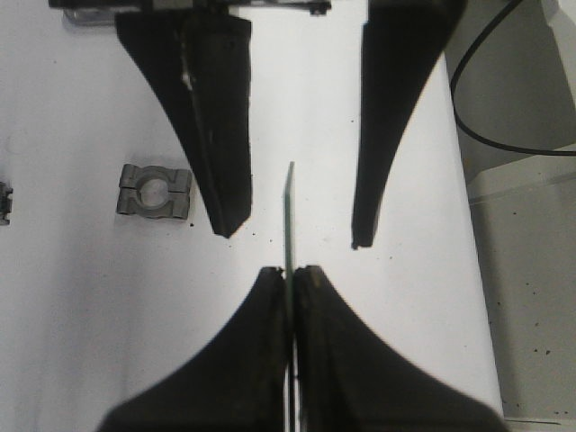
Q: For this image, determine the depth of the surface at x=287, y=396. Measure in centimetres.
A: Seen from the camera, the surface at x=287, y=396 lies at a depth of 8.3 cm.
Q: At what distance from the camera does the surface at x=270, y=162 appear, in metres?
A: The camera sees the surface at x=270, y=162 at a depth of 0.348 m.
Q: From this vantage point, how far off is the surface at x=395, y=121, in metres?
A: Relative to the camera, the surface at x=395, y=121 sits at a depth of 0.115 m.
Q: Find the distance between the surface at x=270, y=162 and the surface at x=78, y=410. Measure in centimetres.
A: The segment joining the surface at x=270, y=162 and the surface at x=78, y=410 has a length of 21.9 cm.
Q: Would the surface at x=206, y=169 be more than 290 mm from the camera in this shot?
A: no
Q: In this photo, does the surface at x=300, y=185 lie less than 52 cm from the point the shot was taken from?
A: yes
